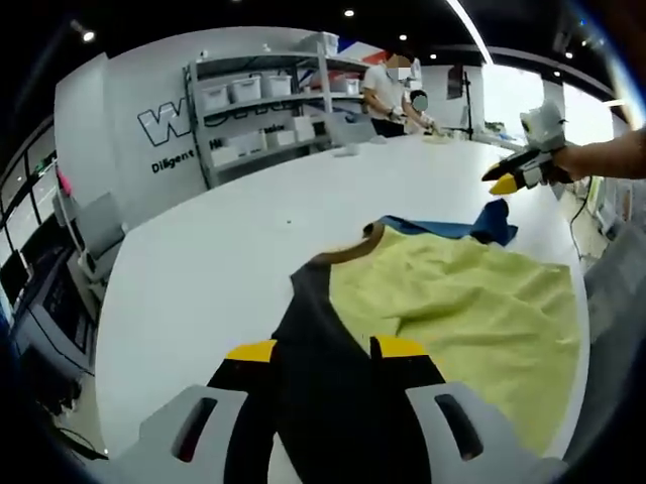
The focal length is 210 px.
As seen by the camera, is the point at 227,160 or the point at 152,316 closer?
the point at 152,316

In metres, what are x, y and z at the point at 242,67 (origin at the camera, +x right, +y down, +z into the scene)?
(-0.971, -2.017, 1.710)

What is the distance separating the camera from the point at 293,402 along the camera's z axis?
0.462 feet

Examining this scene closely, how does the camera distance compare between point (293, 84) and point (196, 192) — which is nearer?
point (196, 192)

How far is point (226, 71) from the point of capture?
165.8cm

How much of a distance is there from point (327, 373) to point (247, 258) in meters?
0.243

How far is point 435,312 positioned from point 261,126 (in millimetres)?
2849

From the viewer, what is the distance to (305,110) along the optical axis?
8.780 ft

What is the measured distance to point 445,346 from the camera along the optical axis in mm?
168

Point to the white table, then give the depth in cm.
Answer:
(221, 261), 34.9 cm

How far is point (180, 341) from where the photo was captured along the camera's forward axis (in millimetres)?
206

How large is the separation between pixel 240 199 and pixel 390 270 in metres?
0.531

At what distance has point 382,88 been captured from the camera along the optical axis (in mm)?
1377

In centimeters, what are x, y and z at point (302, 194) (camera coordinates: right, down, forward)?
(-6.8, -13.1, 57.9)

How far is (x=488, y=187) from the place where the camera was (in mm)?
508

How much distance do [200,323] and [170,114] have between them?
2535mm

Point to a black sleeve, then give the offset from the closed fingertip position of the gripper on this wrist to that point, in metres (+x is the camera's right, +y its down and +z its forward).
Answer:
(323, 362), offset (-0.001, 0.061, 0.051)

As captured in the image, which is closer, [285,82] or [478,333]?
[478,333]

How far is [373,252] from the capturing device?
310mm
